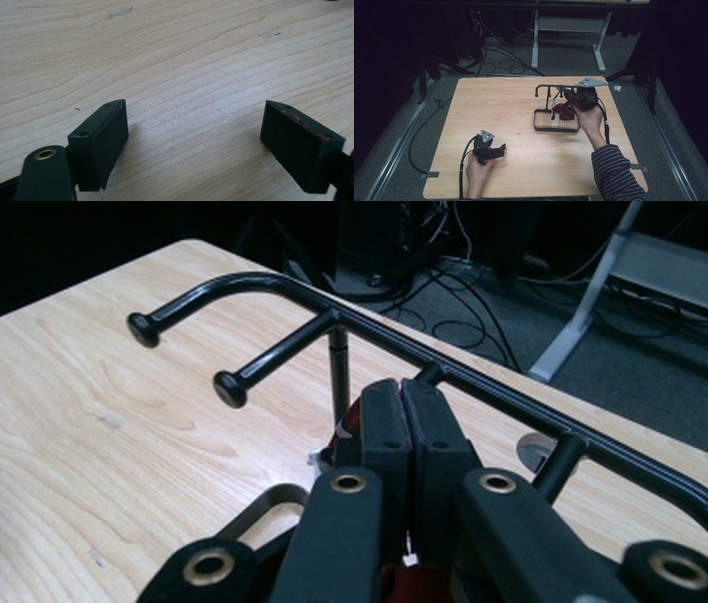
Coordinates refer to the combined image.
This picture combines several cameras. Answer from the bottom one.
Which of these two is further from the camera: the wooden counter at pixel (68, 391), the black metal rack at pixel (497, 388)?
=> The wooden counter
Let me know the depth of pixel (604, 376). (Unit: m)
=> 1.371 metres
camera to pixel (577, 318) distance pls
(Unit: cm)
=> 146.0 centimetres
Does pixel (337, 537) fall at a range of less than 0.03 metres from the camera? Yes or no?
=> No
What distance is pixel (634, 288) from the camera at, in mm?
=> 1662 millimetres
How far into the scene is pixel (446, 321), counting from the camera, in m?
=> 1.569 metres
